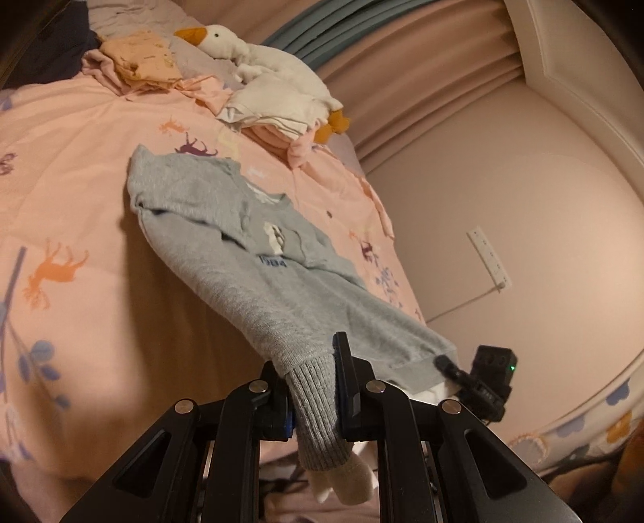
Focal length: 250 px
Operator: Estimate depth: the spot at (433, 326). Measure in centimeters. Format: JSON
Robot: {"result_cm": 130.1}
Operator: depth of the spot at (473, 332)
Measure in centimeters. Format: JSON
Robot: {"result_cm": 114.7}
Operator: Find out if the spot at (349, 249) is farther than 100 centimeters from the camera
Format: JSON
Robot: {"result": false}
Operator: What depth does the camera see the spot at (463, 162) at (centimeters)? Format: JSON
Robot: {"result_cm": 137.4}
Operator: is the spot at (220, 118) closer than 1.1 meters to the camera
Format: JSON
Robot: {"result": true}
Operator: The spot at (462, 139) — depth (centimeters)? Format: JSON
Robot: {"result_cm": 139.1}
